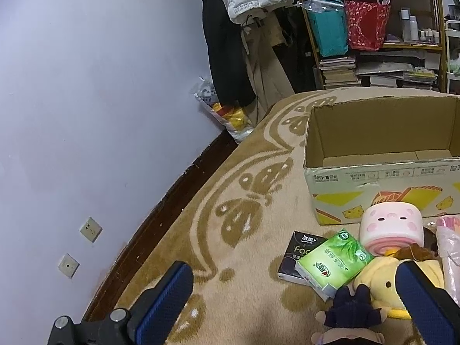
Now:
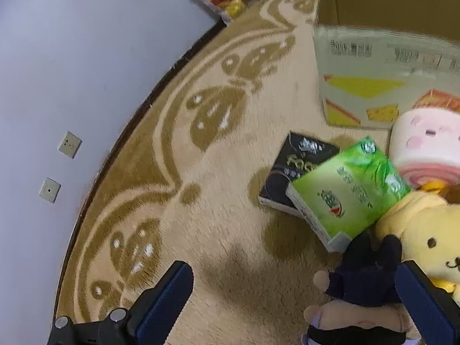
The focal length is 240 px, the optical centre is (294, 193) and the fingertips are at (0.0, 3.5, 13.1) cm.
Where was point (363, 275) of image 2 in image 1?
[347, 307]
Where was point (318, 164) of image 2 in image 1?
[313, 249]
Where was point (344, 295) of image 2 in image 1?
[336, 324]
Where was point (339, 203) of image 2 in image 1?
[326, 269]
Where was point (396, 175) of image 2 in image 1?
[363, 250]
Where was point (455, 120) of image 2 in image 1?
[397, 207]
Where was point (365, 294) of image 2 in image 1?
[350, 320]
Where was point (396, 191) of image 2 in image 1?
[364, 259]
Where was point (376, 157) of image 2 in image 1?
[349, 240]
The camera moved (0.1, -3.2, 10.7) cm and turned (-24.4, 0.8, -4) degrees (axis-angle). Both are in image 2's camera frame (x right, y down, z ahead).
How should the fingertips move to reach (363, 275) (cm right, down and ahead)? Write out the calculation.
In image 1: (347, 307)
Lens distortion: too large to triangulate
Estimated depth ~ 13.7 cm
Right of the camera ~ 4.2 cm
Down from the camera ~ 5.0 cm
Offset = (right, down, depth) - fingertips = (4.2, 5.0, 13.7) - (0.0, 3.5, 13.1) = (4.2, 1.5, 0.6) cm
Would closing now pinch that exact spot? maybe
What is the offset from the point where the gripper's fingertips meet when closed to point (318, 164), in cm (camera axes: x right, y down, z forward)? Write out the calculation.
In image 1: (313, 249)
Lens distortion: too large to triangulate
Estimated depth ~ 18.9 cm
Right of the camera = (x - centre x) * depth / focal length = (318 - 294) * 18.9 / 240 = 1.9 cm
Down from the camera = (y - centre y) * depth / focal length = (164 - 193) * 18.9 / 240 = -2.3 cm
Offset = (right, down, depth) - fingertips = (1.9, -2.3, 18.9) - (0.0, 3.5, 13.1) = (1.9, -5.8, 5.8) cm
Would closing now pinch that exact spot? no
